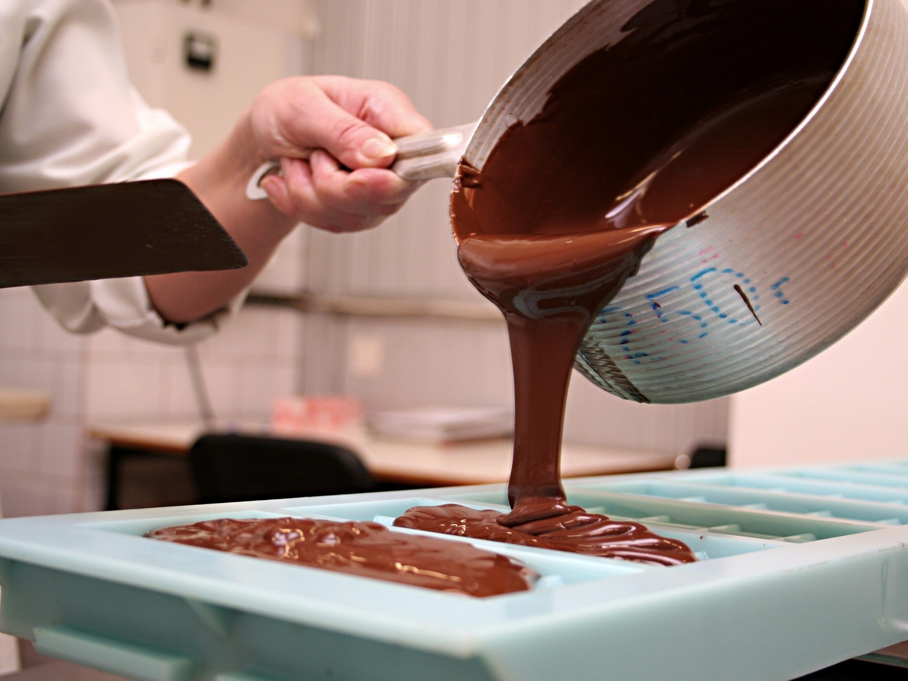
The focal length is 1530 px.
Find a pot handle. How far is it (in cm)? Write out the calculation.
Pixel: (408, 160)
Edge pixels: (246, 185), (466, 145)
Size in pixels = √((466 - 246)² + (185 - 145)²) = 224 px
True size ≈ 15.6 cm
Distance from the camera = focal length · true size / size in pixels = 1530 · 15.6 / 224 = 106.6 cm
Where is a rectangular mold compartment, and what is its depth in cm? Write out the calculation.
Pixel: (528, 552)
Edge pixels: (288, 509), (778, 545)
Size in pixels = √((778 - 288)² + (545 - 509)²) = 491 px
True size ≈ 28.3 cm
Distance from the camera = focal length · true size / size in pixels = 1530 · 28.3 / 491 = 88.2 cm
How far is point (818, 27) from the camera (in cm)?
99.2
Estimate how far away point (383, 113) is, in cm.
114.0
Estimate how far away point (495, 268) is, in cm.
95.5
